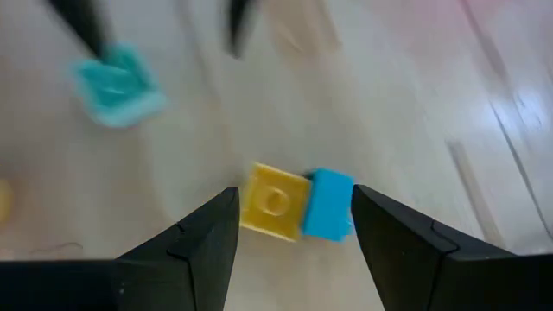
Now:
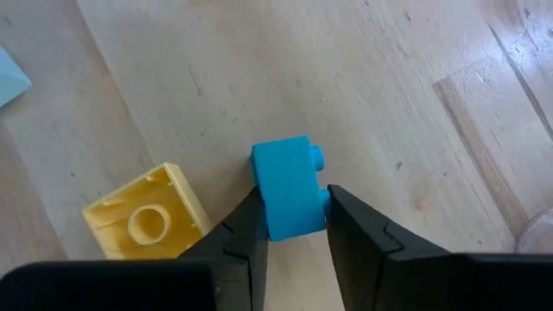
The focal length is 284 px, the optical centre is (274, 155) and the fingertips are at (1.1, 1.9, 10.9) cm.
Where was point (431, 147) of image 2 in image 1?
[443, 193]
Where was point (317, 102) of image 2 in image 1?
[362, 142]
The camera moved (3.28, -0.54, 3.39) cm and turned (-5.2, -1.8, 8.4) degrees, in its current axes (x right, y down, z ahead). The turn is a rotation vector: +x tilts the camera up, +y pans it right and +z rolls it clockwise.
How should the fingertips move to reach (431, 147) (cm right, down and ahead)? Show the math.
In image 1: (443, 193)
Lens distortion: small
Without the rotation = (443, 193) rotated by (5.2, 1.8, -8.4) degrees = (456, 142)
Shift in x = 456 - 431 = 25 px
Pixels from centre = 456 - 274 = 182 px
Depth = (focal length * move right - pixels from centre * move ahead) / shift = (284 * 3.28 - 182 * 3.39) / 25 = (931.52 - 616.98) / 25 = 314.54 / 25 = 12.6 cm
Right of the camera = (x - centre x) * depth / focal length = (431 - 274) * 12.6 / 284 = 7.0 cm
Down from the camera = (y - centre y) * depth / focal length = (147 - 155) * 12.6 / 284 = -0.4 cm
From the fingertips = (right, down, depth) - fingertips = (7.0, -0.4, 12.6) - (1.1, 1.9, 10.9) = (5.9, -2.3, 1.7) cm
Between the fingers? no
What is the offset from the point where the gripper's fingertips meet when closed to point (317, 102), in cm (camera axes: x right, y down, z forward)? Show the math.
In image 1: (362, 142)
Lens distortion: small
Without the rotation = (362, 142) rotated by (5.2, 1.8, -8.4) degrees = (368, 102)
Shift in x = 368 - 317 = 51 px
Pixels from centre = 368 - 274 = 94 px
Depth = (focal length * move right - pixels from centre * move ahead) / shift = (284 * 3.28 - 94 * 3.39) / 51 = (931.52 - 318.66) / 51 = 612.86 / 51 = 12.0 cm
Right of the camera = (x - centre x) * depth / focal length = (317 - 274) * 12.0 / 284 = 1.8 cm
Down from the camera = (y - centre y) * depth / focal length = (102 - 155) * 12.0 / 284 = -2.2 cm
From the fingertips = (right, down, depth) - fingertips = (1.8, -2.2, 12.0) - (1.1, 1.9, 10.9) = (0.7, -4.1, 1.1) cm
Between the fingers? no
